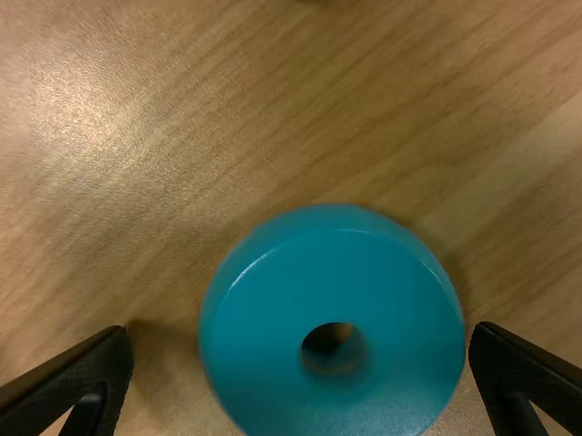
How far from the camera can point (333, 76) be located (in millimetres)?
85

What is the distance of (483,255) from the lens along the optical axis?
9.3cm

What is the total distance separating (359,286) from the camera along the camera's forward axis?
7.3 centimetres

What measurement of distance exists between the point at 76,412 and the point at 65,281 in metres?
0.037

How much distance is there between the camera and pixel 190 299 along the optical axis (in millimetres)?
93

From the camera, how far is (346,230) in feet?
0.230

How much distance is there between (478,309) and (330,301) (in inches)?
1.91

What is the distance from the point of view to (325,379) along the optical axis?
8.0 centimetres

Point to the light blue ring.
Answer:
[264, 364]

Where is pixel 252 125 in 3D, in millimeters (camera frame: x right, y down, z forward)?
(-10, -22, 86)

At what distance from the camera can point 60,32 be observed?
82 mm

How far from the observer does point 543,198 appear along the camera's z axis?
0.299 ft

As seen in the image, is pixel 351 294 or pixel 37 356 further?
pixel 37 356

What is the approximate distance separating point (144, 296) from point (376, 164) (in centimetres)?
6.9

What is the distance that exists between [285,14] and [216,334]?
2.90 inches

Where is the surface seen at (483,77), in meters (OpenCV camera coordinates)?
(0.046, -0.034, 0.086)
